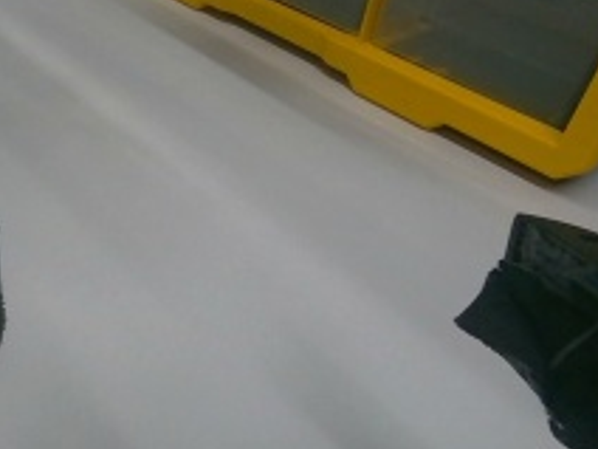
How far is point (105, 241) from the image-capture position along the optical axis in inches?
8.93

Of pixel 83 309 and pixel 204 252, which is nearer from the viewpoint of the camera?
pixel 83 309

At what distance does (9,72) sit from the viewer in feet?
1.03

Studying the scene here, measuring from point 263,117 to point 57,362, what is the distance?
183mm

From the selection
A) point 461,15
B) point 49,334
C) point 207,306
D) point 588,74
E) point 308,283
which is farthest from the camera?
point 461,15

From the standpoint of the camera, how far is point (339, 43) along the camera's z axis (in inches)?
14.14

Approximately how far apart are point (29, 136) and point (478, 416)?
8.52 inches

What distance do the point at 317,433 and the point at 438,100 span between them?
204mm

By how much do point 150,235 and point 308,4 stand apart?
0.21 meters

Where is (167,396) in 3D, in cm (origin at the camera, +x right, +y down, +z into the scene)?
(-3.9, 5.2, 18.1)

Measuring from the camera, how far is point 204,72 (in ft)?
1.16

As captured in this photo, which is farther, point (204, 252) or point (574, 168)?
point (574, 168)

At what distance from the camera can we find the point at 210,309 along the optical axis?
212 mm

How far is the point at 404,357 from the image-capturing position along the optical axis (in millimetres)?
215

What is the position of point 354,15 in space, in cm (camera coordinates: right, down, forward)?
(3.0, -12.0, 36.2)

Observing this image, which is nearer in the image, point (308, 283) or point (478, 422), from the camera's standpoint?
point (478, 422)

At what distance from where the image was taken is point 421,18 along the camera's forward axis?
335 mm

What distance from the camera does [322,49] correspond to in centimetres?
36.9

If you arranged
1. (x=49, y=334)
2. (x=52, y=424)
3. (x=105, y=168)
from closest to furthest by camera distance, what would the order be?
(x=52, y=424)
(x=49, y=334)
(x=105, y=168)

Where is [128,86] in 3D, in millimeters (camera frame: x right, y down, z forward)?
(-93, -76, 324)

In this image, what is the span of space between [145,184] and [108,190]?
0.054ft

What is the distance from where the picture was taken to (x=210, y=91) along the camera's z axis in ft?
1.10

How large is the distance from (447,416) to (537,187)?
0.16 metres
